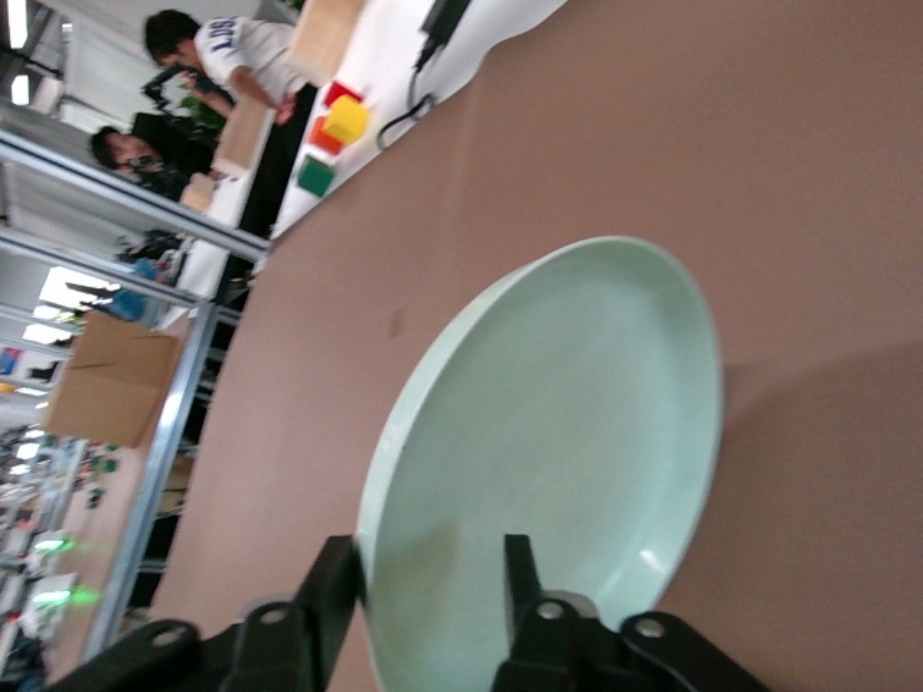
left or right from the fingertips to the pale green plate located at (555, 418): Right
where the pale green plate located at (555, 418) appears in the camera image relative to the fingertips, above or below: Above
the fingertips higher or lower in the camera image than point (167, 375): Lower
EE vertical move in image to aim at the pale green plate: Up
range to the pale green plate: 20 cm
